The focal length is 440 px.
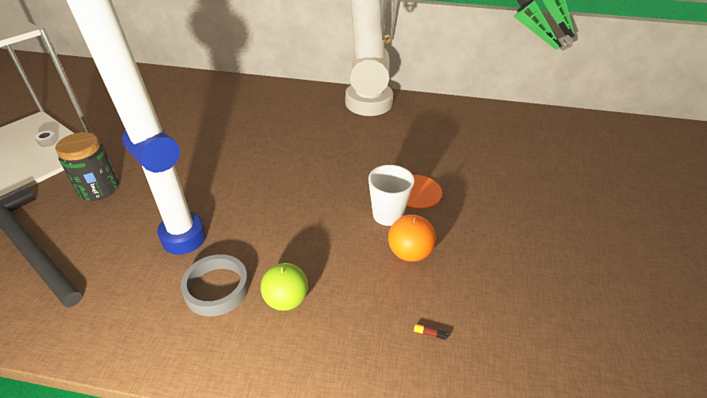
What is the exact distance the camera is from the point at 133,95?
1.729 feet

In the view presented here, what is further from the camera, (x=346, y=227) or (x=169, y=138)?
(x=346, y=227)

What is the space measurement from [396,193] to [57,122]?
2.542 ft

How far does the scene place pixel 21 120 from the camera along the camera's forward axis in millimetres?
963

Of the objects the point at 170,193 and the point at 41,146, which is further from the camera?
the point at 41,146

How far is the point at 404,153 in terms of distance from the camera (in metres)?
0.909

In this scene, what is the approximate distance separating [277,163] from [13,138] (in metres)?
0.554

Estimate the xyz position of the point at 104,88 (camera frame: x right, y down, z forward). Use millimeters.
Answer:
(-611, -270, 1087)

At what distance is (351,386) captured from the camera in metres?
0.550

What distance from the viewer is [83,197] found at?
78.1 centimetres

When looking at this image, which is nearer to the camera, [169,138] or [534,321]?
[169,138]

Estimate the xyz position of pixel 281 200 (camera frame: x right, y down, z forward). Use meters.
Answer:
(-0.130, 0.004, 0.798)

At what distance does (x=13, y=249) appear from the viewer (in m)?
0.705

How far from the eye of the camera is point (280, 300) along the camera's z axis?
1.945 ft

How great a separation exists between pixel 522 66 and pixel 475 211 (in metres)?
0.431

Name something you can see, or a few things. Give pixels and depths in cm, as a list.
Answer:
- battery [431, 332]: 59.7 cm
- jar [87, 166]: 73.9 cm
- cup [390, 201]: 70.7 cm

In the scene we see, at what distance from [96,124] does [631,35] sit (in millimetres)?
1161

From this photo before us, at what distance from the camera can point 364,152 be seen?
911mm
